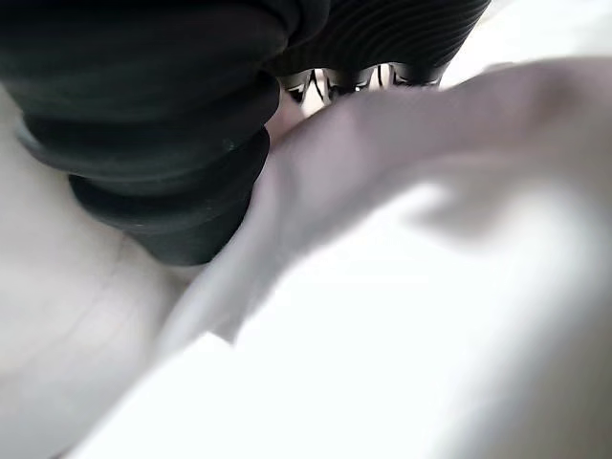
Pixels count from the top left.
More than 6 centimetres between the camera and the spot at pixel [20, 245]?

yes

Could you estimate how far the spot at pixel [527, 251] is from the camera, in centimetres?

11.5 centimetres

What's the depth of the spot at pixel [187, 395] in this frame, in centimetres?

10.3 centimetres

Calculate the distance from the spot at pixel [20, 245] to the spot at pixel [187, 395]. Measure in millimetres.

85 millimetres

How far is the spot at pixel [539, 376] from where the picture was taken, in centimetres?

10.0 centimetres

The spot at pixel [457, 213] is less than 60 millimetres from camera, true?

no

